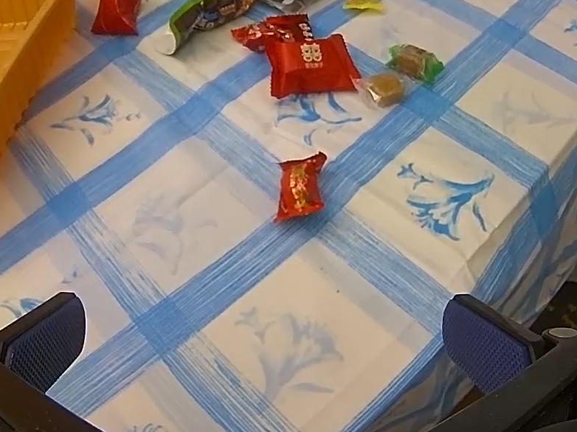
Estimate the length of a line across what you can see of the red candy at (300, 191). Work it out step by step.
True span ≈ 3.6 cm
Opposite edges: (298, 216), (303, 158)
Span in pixels = √((303 - 298)² + (216 - 158)²) = 58 px
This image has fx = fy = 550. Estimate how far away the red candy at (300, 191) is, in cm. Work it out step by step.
Depth = focal length · true span / span in pixels = 550 · 3.6 / 58 = 34.1 cm
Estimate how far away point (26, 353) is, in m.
0.093
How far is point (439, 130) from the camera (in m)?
0.349
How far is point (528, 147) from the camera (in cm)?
33.0
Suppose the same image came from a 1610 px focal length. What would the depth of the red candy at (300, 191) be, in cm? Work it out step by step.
Depth = focal length · true span / span in pixels = 1610 · 3.6 / 58 = 99.9 cm
